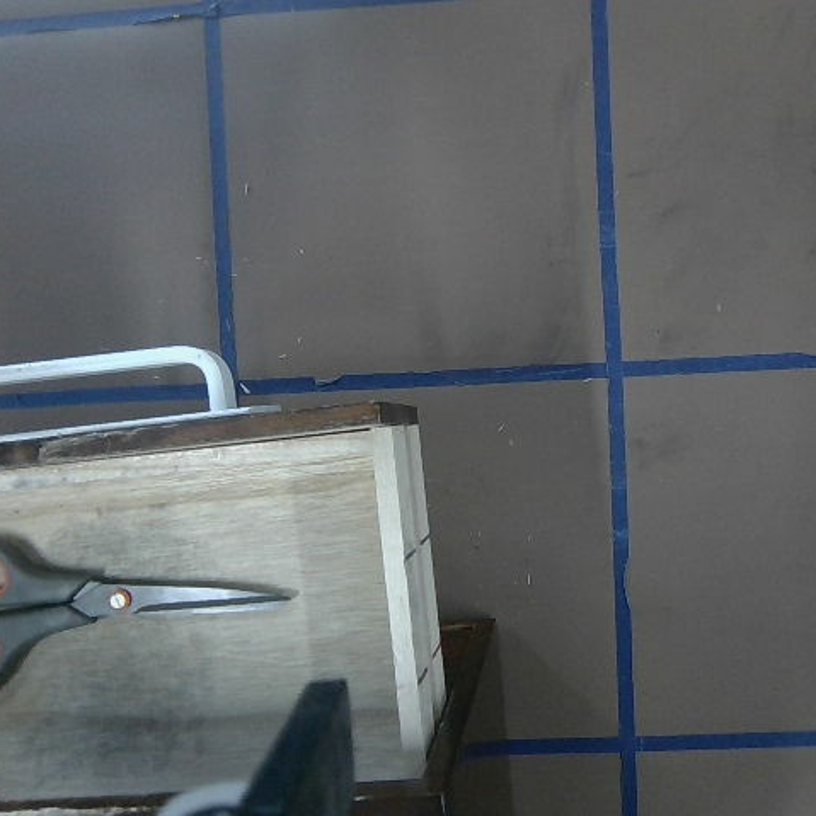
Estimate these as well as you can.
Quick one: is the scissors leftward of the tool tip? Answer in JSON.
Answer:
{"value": true}
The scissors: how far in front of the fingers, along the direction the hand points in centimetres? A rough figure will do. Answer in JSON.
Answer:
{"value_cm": 22}
